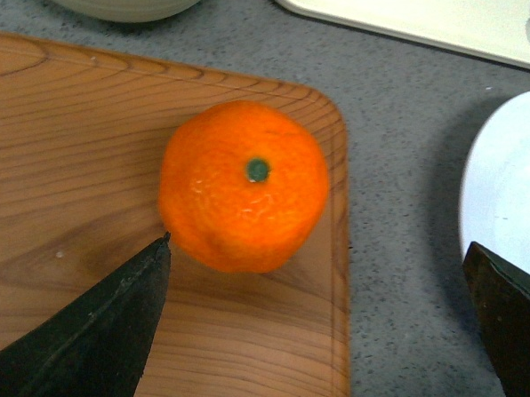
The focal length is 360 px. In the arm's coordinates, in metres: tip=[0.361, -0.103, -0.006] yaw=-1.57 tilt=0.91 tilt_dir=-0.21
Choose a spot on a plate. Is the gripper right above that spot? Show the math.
Plate: at (514, 194)
Going straight down, the gripper lands at: (273, 272)
Error right in the image: about 0.199 m
Error up in the image: about 0.073 m
Image right, in the arm's axes = (cos(yaw), sin(yaw)) = (cos(-1.57), sin(-1.57)) = (0.001, -1.000)
Image up, in the arm's axes = (-sin(yaw), cos(yaw)) = (1.000, 0.001)
Move = error right * image right + error up * image up = 0.199 * (0.001, -1.000) + 0.073 * (1.000, 0.001) = (0.073, -0.199) m
Target = tip + move = (0.361, -0.103) + (0.073, -0.199) = (0.434, -0.302) m
Length of the move = sqrt(0.073^2 + (-0.199)^2) = 0.212 m
Lined up (within 0.02 m)? 0.212 >= 0.02, so no
